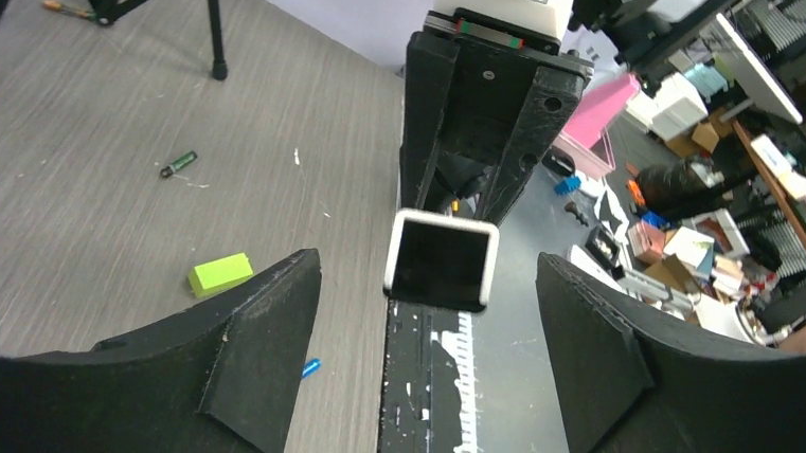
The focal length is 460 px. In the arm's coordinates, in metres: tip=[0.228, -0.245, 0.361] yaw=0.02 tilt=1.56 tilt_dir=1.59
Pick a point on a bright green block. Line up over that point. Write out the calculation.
Bright green block: pixel (217, 275)
Spot straight below the gripper: (197, 445)
Error right in the image ≈ -0.030 m, after correcting for the viewing angle (in raw pixels, the point is right of the landing spot)
Error up in the image ≈ 0.139 m
Image right, in the arm's axes = (cos(yaw), sin(yaw)) = (cos(0.02), sin(0.02)) = (1.000, 0.020)
Image up, in the arm's axes = (-sin(yaw), cos(yaw)) = (-0.020, 1.000)
Move = error right × image right + error up × image up = -0.030 × (1.000, 0.020) + 0.139 × (-0.020, 1.000) = (-0.033, 0.138) m
Goal = tip + move = (0.228, -0.245) + (-0.033, 0.138) = (0.195, -0.107) m
Length of the move = √((-0.033)² + 0.138²) = 0.142 m
Lined up already (within 0.02 m)? 0.142 ≥ 0.02, so no
